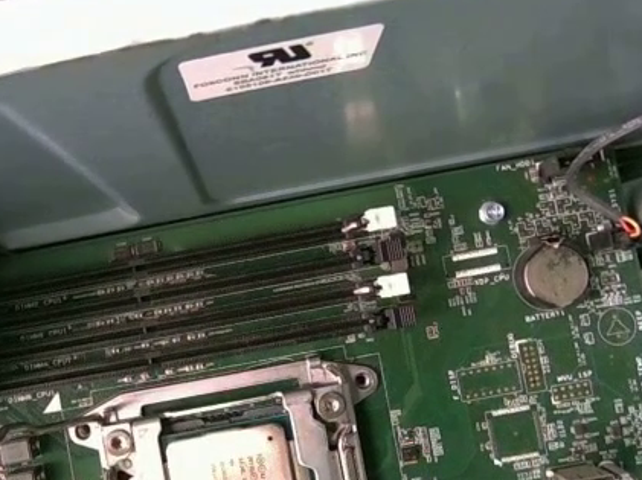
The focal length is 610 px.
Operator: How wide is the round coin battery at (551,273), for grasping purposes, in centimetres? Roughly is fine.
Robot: 2 centimetres or so.
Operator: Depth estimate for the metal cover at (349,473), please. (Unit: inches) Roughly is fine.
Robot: Around 7 inches.
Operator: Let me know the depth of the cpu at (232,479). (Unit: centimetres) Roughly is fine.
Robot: The depth is 19 centimetres.
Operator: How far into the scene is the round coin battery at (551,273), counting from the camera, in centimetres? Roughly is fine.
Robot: The depth is 19 centimetres.
